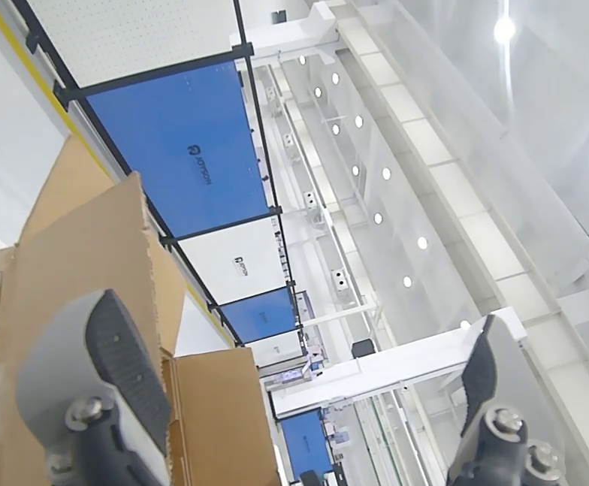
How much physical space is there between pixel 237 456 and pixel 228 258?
3.332 metres

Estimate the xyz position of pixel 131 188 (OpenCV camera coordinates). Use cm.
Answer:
(-10.5, -3.5, 24.0)

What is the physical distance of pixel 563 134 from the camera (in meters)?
4.210

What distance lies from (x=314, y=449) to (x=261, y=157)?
18.476 feet

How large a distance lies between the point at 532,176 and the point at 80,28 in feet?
16.503

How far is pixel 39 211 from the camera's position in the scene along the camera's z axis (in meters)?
0.279

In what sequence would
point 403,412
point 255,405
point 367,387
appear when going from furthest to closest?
point 403,412, point 367,387, point 255,405

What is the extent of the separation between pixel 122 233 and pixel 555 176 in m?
5.395

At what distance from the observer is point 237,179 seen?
2981 mm

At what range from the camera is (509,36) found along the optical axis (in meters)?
4.624

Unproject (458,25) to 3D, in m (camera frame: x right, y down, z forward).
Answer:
(2.313, -3.068, 5.369)

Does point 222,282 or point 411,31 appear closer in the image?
point 222,282

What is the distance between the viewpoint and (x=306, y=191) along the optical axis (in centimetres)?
764.5

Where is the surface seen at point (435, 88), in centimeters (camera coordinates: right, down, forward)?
(224.9, -246.4, 604.0)

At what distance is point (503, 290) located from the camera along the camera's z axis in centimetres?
475.7

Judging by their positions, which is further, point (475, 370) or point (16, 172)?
point (16, 172)

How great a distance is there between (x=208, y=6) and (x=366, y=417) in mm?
7284

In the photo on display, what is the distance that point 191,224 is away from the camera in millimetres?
3244

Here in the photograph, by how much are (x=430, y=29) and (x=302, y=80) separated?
3.275m

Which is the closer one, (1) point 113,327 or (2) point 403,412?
(1) point 113,327

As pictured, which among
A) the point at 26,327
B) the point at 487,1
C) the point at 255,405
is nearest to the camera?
the point at 26,327

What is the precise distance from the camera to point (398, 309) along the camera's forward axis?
7.354 meters

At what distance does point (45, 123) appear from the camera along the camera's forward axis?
1.911 meters
